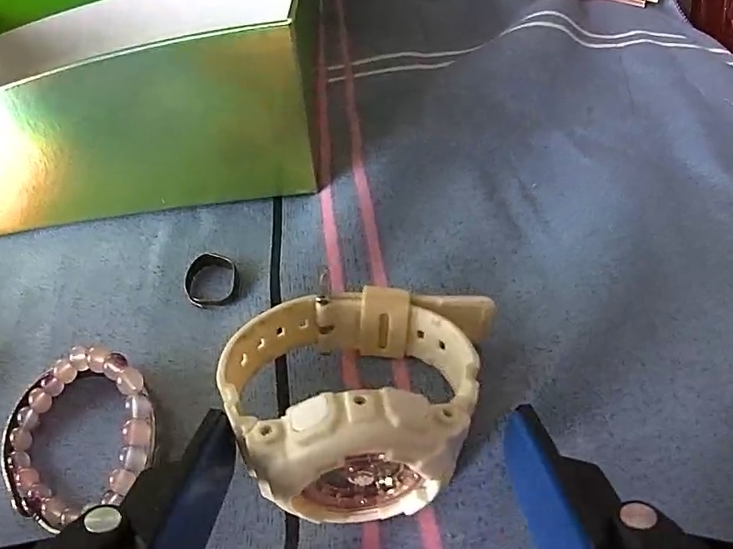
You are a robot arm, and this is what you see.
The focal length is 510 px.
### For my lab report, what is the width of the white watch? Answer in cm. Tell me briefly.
The white watch: about 5.8 centimeters.

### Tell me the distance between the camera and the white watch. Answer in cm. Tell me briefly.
10.0 centimeters.

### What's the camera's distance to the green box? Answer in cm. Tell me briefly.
Roughly 14.4 centimeters.

